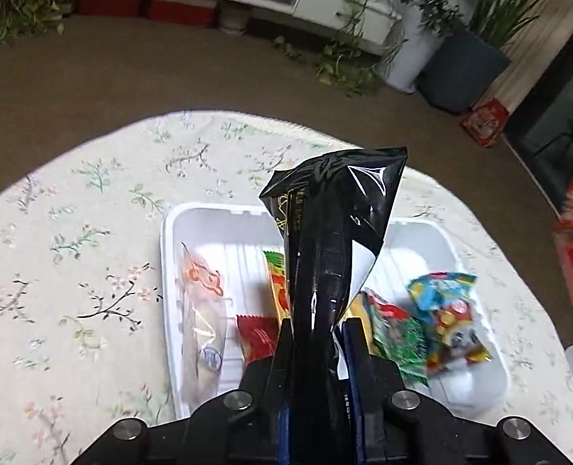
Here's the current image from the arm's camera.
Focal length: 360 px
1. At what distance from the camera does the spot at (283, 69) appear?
158 cm
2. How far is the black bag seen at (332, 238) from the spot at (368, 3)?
187 cm
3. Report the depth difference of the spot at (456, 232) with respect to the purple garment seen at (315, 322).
not visible
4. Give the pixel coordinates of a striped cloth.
no striped cloth in view
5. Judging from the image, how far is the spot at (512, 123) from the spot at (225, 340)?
277 cm
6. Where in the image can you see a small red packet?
(257, 336)
